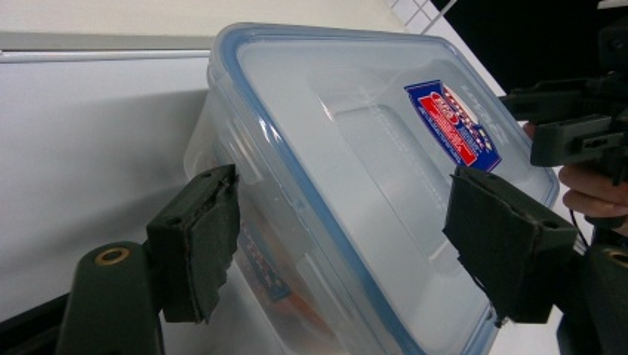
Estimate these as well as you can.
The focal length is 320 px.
1. distance camera point (80,98)
13.3 cm
2. Point (282,144) and point (141,218): which is further from the camera?
Point (141,218)
3. Out of point (215,213) and point (274,122), which is closer in?
Point (215,213)
4. Between point (141,218) and point (317,191), what's the distance?
7.4 cm
5. Estimate depth: point (317,191).
9.6 cm
6. distance camera point (14,153)
11.1 cm
7. Now find how far point (14,153) is from point (274,122).
9.3 cm
